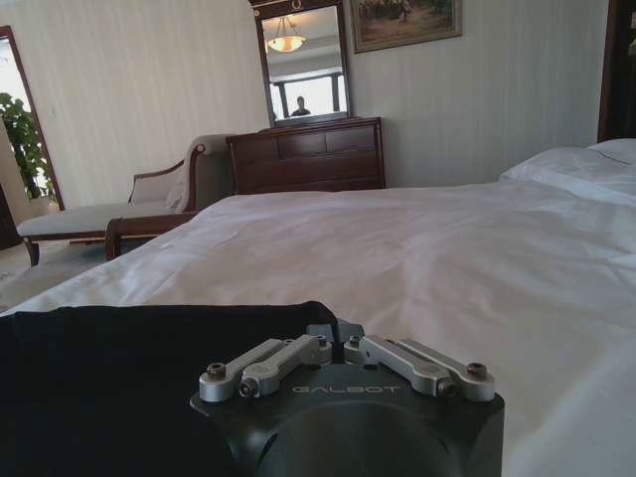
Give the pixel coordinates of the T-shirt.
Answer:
(108, 377)

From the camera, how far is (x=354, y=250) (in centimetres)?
69.4

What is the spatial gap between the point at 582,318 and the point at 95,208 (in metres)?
3.929

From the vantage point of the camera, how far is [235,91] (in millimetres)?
3296

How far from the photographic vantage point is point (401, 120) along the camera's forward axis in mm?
3097

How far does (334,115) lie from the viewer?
316.5cm

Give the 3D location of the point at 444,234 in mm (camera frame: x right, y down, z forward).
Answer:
(232, -13, 686)

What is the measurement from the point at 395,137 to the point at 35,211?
4.337m

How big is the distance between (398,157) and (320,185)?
76.6 cm

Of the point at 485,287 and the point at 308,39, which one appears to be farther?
the point at 308,39

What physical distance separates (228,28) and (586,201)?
3.158 meters

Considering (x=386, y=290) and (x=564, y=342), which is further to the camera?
(x=386, y=290)

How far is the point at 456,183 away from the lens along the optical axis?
123.37 inches

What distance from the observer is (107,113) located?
359.2cm

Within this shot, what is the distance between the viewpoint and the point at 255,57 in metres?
3.182

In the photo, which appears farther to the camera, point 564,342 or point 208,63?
point 208,63

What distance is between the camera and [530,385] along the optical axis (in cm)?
32.0

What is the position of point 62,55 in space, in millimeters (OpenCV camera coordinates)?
(-2295, -1704, 3519)
